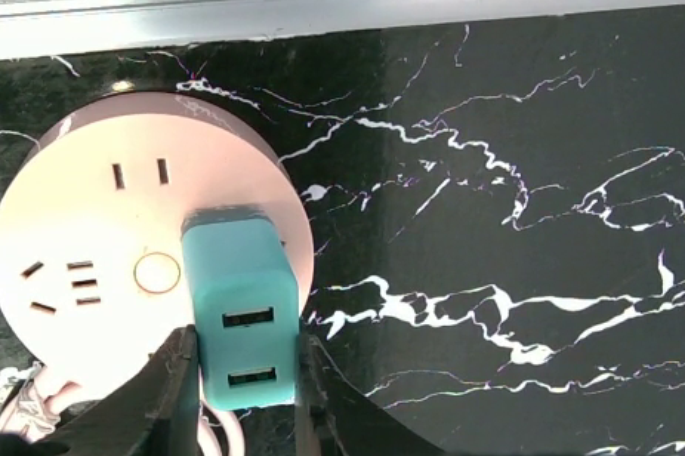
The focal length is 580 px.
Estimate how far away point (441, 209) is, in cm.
21.6
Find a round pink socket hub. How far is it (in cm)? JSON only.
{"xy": [77, 233], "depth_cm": 17.1}
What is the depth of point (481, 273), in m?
0.23
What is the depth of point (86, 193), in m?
0.17
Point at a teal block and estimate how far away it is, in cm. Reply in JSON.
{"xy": [241, 302], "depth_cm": 14.0}
